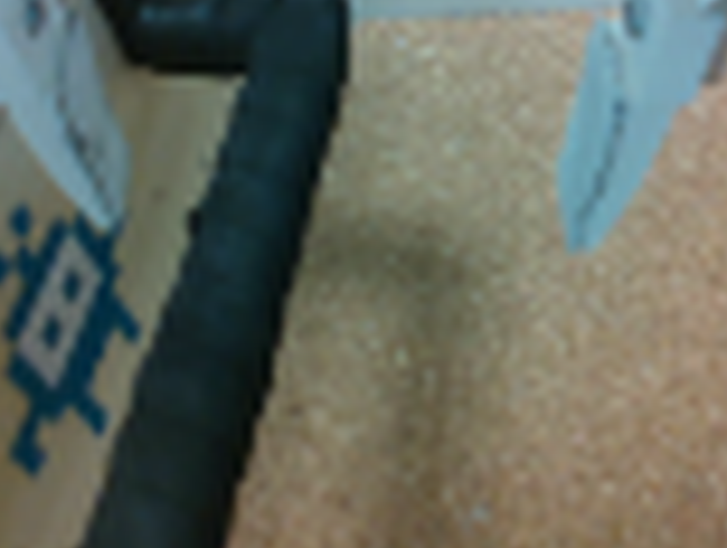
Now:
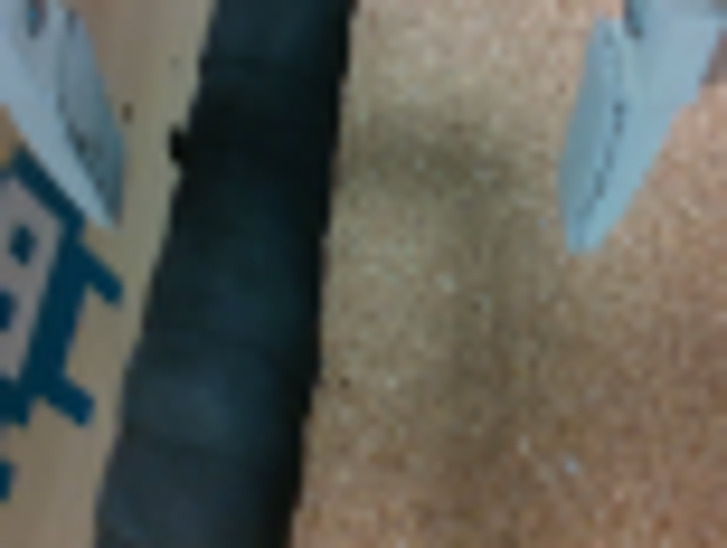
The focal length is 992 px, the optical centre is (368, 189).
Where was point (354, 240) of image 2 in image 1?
[329, 316]
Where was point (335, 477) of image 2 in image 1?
[291, 508]
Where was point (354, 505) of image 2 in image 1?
[303, 532]
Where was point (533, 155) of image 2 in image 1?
[484, 260]
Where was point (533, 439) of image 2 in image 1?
[455, 490]
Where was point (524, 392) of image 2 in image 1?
[452, 452]
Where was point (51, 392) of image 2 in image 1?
[80, 402]
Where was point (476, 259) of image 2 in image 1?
[427, 341]
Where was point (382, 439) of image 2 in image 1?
[333, 480]
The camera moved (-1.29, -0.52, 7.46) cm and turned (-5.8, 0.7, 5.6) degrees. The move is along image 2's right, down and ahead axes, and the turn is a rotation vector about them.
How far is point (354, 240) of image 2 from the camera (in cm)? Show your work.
In image 1: (329, 316)
Lens distortion: small
With the camera's turn undone = (329, 316) rotated by (5.8, -0.7, -5.6) degrees = (325, 219)
Parallax in x = 325 - 354 = -29 px
Pixels from centre = 325 - 368 = -43 px
Depth = (focal length × move right - pixels from centre × move ahead) / parallax = (992 × (-1.29) - (-43) × 7.46) / (-29) = (-1279.68 - (-320.78)) / (-29) = -958.9 / (-29) = 33.1 cm
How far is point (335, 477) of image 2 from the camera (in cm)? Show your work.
In image 1: (291, 508)
Lens distortion: small
With the camera's turn undone = (291, 508) rotated by (5.8, -0.7, -5.6) degrees = (307, 407)
Parallax in y = 407 - 477 = -70 px
Pixels from centre = 407 - 189 = 218 px
Depth = (focal length × move down - pixels from centre × move ahead) / parallax = (992 × (-0.52) - 218 × 7.46) / (-70) = (-515.84 - 1626.28) / (-70) = -2142.12 / (-70) = 30.6 cm
